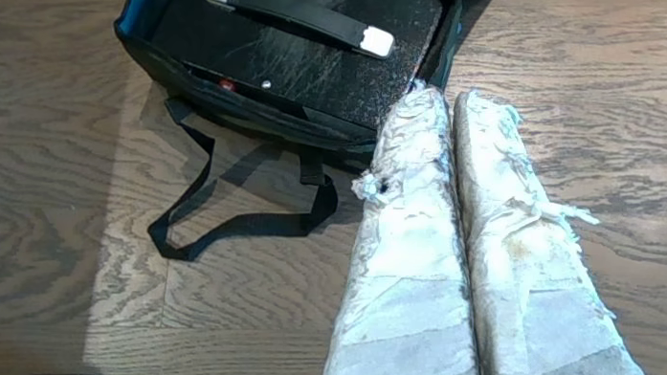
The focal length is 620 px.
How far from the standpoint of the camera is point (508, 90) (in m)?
0.677

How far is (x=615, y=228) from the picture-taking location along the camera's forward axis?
2.060 ft

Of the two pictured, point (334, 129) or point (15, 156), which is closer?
point (334, 129)

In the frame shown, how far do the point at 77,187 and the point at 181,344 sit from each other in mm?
214

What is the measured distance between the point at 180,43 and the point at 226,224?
203 mm

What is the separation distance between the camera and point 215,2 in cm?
58.7

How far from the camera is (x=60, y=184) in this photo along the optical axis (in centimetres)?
71.8

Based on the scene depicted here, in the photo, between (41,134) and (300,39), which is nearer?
(300,39)

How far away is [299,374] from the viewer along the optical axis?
640 millimetres

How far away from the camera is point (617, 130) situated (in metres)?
0.652

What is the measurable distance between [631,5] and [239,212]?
51.5cm

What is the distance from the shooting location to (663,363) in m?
0.592

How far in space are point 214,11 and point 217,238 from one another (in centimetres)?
24.2

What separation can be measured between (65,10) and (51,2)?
2.3 cm

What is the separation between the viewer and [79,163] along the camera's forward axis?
72.2cm

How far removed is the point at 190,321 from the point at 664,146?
54.3cm

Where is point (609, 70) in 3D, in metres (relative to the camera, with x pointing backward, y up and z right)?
(-0.670, 0.134, 0.317)

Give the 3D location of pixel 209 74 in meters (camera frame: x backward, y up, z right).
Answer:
(-0.578, 0.106, -0.114)

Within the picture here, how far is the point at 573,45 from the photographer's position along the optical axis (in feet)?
2.240

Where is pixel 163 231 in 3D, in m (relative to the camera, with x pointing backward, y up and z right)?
(-0.690, -0.046, -0.181)

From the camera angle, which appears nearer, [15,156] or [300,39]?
[300,39]
